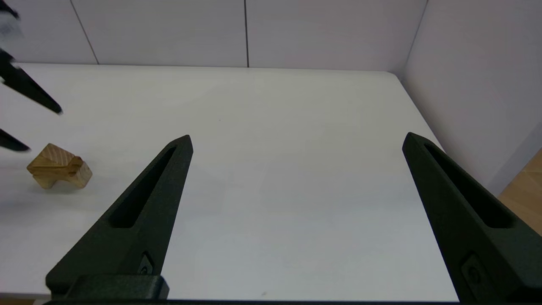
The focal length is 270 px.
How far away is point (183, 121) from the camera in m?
0.520

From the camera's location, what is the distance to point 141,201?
0.292 feet

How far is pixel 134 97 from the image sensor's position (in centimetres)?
58.5

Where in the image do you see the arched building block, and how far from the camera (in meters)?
(59, 166), 0.367 meters

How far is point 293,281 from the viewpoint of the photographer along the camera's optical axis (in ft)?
0.976

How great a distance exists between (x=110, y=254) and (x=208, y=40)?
2.130 feet

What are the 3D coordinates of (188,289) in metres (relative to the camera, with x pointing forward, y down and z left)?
(0.290, 0.144, 0.089)

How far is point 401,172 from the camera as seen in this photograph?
1.390ft

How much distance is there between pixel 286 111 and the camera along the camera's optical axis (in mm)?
549

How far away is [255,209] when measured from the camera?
1.212 feet

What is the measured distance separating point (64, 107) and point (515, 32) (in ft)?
2.520

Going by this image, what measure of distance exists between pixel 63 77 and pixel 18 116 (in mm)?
168

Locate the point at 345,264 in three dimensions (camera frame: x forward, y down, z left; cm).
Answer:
(31.3, 12.7, -8.5)

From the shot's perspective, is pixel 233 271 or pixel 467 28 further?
pixel 467 28

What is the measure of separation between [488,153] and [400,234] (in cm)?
19.3

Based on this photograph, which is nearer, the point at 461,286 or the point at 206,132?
the point at 461,286

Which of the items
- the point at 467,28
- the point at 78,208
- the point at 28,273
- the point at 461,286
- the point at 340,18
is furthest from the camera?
the point at 340,18

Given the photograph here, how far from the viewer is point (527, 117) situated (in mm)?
336
